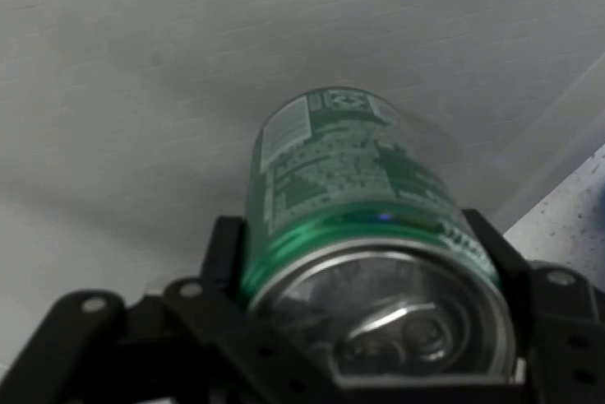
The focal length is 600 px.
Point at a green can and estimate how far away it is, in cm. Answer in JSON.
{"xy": [370, 277], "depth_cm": 12.5}
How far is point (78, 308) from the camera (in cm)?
11.6
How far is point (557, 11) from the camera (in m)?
0.23
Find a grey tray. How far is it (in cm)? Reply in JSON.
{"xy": [22, 55], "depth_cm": 23.7}
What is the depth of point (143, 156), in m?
0.26
